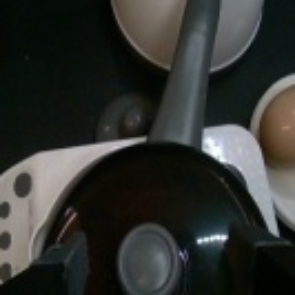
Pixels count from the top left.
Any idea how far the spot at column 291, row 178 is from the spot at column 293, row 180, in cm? 0.2 cm
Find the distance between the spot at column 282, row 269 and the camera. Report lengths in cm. 9.9 cm
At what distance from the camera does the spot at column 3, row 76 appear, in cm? 31.1 cm
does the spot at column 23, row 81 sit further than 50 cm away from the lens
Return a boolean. false
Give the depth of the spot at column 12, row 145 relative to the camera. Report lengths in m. 0.288 m
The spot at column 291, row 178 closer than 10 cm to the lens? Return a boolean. false
